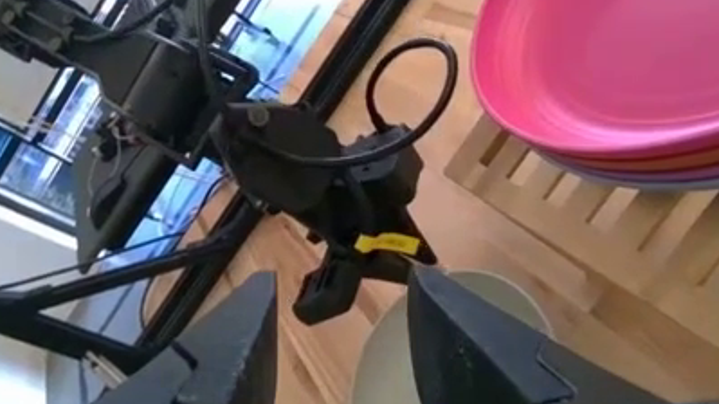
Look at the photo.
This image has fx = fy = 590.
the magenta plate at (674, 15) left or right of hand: right
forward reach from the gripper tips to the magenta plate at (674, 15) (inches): 5.9
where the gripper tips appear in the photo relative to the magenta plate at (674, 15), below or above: below
